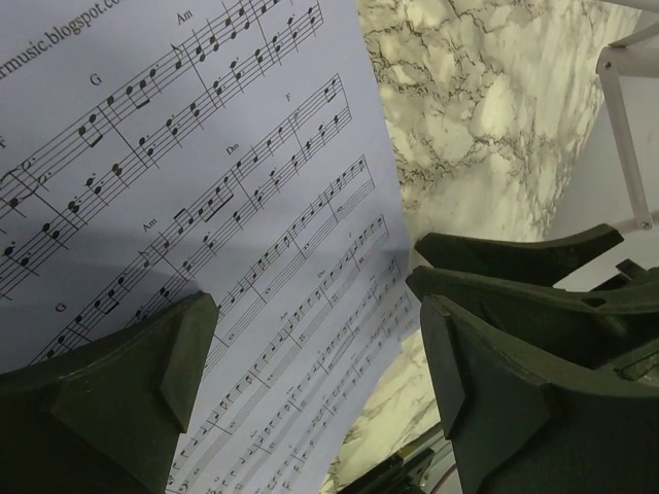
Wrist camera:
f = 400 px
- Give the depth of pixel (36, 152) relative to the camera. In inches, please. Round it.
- about 4 inches
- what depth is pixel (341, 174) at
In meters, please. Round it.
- about 0.18 meters
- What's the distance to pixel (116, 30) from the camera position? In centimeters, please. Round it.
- about 10 centimeters
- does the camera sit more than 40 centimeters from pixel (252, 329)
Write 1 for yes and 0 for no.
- 0
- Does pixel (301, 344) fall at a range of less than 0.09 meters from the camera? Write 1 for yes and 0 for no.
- 0
